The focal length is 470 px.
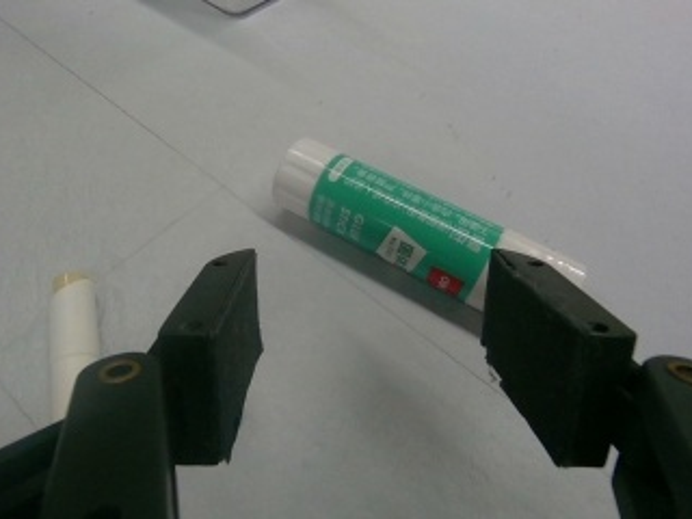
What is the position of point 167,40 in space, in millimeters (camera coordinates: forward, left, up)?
(221, 85, 105)

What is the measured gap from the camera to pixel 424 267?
0.143 metres

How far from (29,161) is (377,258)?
0.452ft

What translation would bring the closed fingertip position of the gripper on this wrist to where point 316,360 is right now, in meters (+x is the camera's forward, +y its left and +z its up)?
(0.027, 0.014, -0.022)

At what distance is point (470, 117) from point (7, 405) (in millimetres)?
196

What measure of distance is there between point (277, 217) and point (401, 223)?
1.94 inches

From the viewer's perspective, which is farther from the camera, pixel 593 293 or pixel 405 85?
pixel 405 85

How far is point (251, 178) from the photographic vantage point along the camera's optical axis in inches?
6.96

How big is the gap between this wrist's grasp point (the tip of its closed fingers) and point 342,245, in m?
0.053

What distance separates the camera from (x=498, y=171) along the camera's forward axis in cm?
18.8

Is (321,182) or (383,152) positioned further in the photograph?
(383,152)

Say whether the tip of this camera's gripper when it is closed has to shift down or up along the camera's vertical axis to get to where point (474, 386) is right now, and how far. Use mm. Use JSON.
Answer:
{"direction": "down", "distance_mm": 29}

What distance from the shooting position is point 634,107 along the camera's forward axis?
21.6 centimetres

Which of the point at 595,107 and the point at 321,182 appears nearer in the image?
the point at 321,182

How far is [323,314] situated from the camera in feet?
0.487

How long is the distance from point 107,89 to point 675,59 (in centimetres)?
27.2

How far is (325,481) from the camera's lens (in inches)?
4.82

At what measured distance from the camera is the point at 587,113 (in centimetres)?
21.1

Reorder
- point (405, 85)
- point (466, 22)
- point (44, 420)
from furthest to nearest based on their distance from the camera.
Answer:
point (466, 22), point (405, 85), point (44, 420)

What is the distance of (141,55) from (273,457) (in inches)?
7.41

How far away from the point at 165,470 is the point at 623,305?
0.155 meters

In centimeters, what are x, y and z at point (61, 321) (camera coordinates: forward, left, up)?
(12.7, 7.9, -1.7)

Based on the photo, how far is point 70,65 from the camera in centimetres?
20.6

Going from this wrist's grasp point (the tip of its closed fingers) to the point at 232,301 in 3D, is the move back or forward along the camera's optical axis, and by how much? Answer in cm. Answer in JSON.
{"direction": "back", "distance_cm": 3.4}

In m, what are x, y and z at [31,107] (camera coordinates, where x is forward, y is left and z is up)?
(0.190, 0.132, 0.064)

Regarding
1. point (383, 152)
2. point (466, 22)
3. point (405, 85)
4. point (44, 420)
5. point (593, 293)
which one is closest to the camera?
point (44, 420)

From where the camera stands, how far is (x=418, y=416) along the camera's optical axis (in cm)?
13.4
